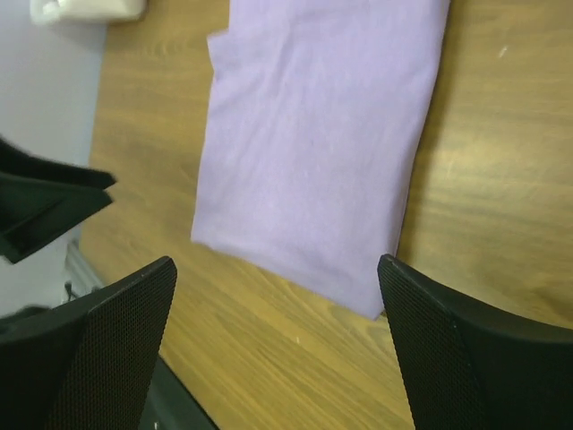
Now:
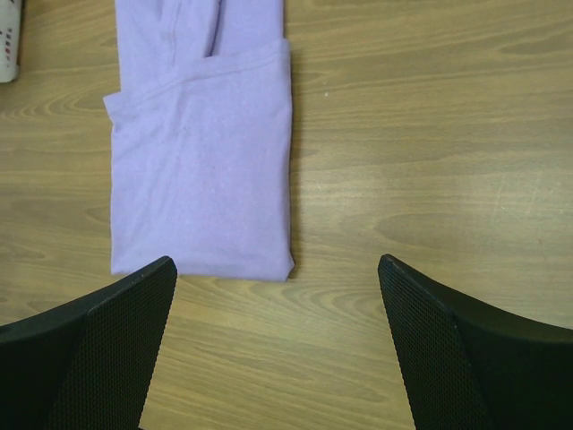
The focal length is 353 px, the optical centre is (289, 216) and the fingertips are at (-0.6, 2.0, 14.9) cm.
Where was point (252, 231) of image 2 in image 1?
[344, 241]
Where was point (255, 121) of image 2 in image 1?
[376, 85]
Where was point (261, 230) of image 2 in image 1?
[356, 243]
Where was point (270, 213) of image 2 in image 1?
[373, 223]
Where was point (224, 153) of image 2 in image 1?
[327, 125]
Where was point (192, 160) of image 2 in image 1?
[288, 128]
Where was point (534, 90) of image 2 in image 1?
out of view
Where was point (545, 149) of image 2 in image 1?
out of view
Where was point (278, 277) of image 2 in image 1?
[366, 311]
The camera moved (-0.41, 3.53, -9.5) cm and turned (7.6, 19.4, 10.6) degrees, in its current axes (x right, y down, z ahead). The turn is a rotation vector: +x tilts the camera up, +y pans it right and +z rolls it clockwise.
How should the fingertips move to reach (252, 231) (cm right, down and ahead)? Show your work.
Same point in image 1: (344, 241)
Lens distortion: small
Without the rotation = (344, 241) rotated by (-7.6, -19.4, -10.6) degrees = (232, 290)
Shift in y = 290 - 231 = 59 px
Pixels from centre = 290 - 216 = 74 px
Depth = (focal length * move down - pixels from centre * move ahead) / shift = (353 * 3.53 - 74 * (-9.5)) / 59 = (1246.09 - (-703)) / 59 = 1949.09 / 59 = 33.0 cm
Right of the camera = (x - centre x) * depth / focal length = (252 - 289) * 33.0 / 353 = -3.5 cm
Down from the camera = (y - centre y) * depth / focal length = (231 - 216) * 33.0 / 353 = 1.4 cm
From the fingertips = (right, down, depth) - fingertips = (-3.5, 1.4, 33.0) - (-0.6, 2.0, 14.9) = (-2.9, -0.6, 18.1) cm
Between the fingers? no
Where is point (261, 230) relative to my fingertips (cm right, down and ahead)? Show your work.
Same point in image 1: (356, 243)
Lens distortion: small
Without the rotation = (356, 243) rotated by (-7.6, -19.4, -10.6) degrees = (244, 289)
Shift in y = 289 - 230 = 59 px
Pixels from centre = 289 - 216 = 73 px
Depth = (focal length * move down - pixels from centre * move ahead) / shift = (353 * 3.53 - 73 * (-9.5)) / 59 = (1246.09 - (-693.5)) / 59 = 1939.59 / 59 = 32.9 cm
Right of the camera = (x - centre x) * depth / focal length = (261 - 289) * 32.9 / 353 = -2.6 cm
Down from the camera = (y - centre y) * depth / focal length = (230 - 216) * 32.9 / 353 = 1.3 cm
From the fingertips = (right, down, depth) - fingertips = (-2.6, 1.3, 32.9) - (-0.6, 2.0, 14.9) = (-2.0, -0.7, 18.0) cm
Between the fingers? no
